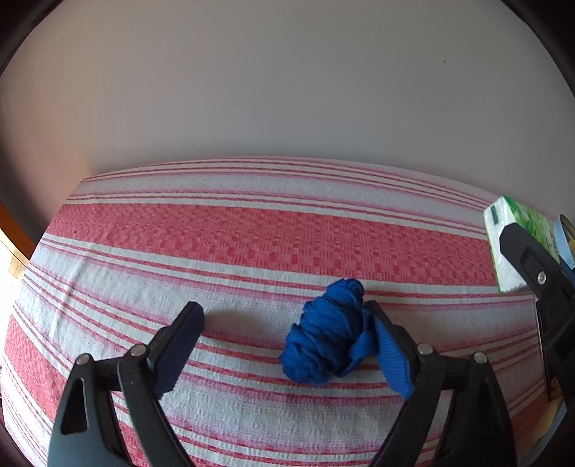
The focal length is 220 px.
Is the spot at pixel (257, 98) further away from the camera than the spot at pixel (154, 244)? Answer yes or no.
Yes.
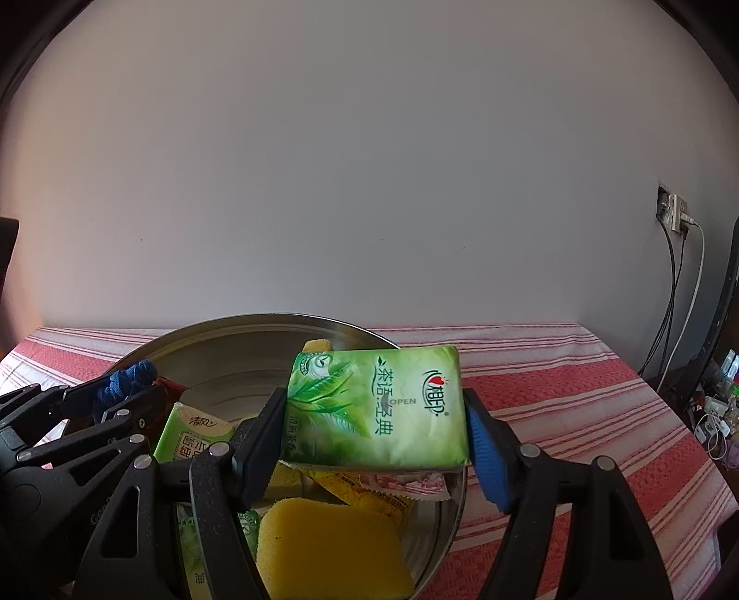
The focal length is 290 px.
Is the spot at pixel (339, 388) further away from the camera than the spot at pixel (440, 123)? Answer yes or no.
No.
